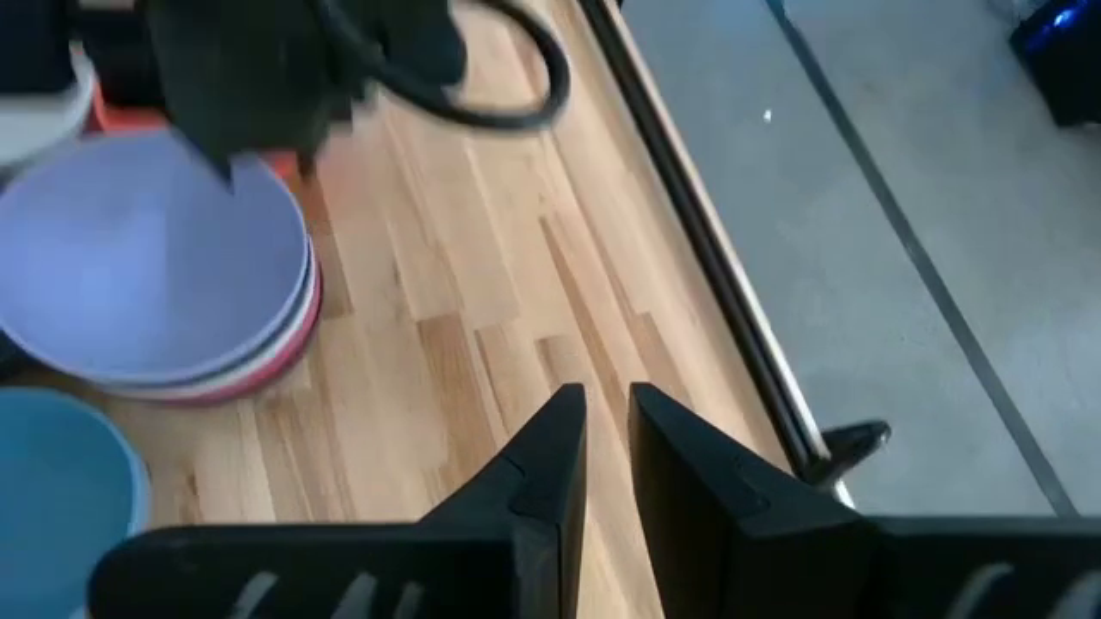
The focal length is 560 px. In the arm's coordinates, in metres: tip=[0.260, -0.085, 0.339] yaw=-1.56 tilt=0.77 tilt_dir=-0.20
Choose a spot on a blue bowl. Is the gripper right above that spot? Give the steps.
Blue bowl: at (74, 480)
Spot straight below the gripper: (483, 506)
Error right in the picture ~ -0.269 m
Error up in the picture ~ 0.010 m
Picture right, in the arm's axes = (cos(yaw), sin(yaw)) = (cos(-1.56), sin(-1.56)) = (0.011, -1.000)
Picture up, in the arm's axes = (-sin(yaw), cos(yaw)) = (1.000, 0.011)
Move = error right * picture right + error up * picture up = -0.269 * (0.011, -1.000) + 0.010 * (1.000, 0.011) = (0.007, 0.269) m
Target = tip + move = (0.260, -0.085) + (0.007, 0.269) = (0.267, 0.184) m
Length of the move = sqrt(0.007**2 + 0.269**2) = 0.269 m
Lined up (within 0.02 m)? 0.269 >= 0.02, so no
